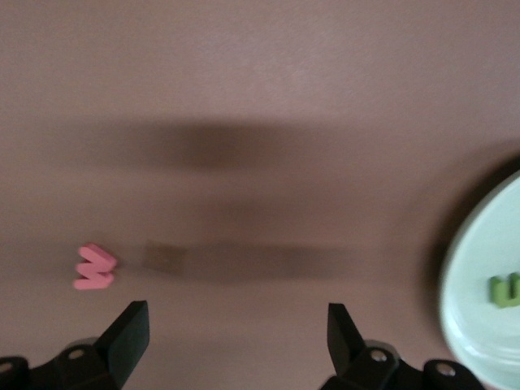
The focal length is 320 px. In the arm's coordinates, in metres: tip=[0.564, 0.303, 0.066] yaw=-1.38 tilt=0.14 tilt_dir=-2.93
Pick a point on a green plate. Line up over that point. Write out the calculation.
Green plate: at (481, 329)
Spot straight below the gripper: (245, 253)
Gap right in the image ≈ 0.181 m
Gap up in the image ≈ -0.065 m
Image right, in the arm's axes = (cos(yaw), sin(yaw)) = (cos(-1.38), sin(-1.38)) = (0.190, -0.982)
Image up, in the arm's axes = (-sin(yaw), cos(yaw)) = (0.982, 0.190)
Move = gap right * image right + gap up * image up = 0.181 * (0.190, -0.982) + (-0.065) * (0.982, 0.190) = (-0.029, -0.190) m
Target = tip + move = (0.564, 0.303) + (-0.029, -0.190) = (0.535, 0.113) m
Length of the move = sqrt((-0.029)^2 + (-0.190)^2) = 0.192 m
Lined up already (within 0.02 m)? 0.192 >= 0.02, so no
